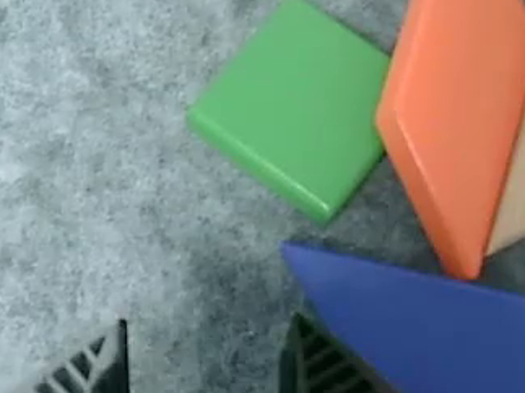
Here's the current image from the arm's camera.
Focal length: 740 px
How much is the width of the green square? 33 mm
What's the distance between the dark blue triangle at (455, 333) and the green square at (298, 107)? 47 mm
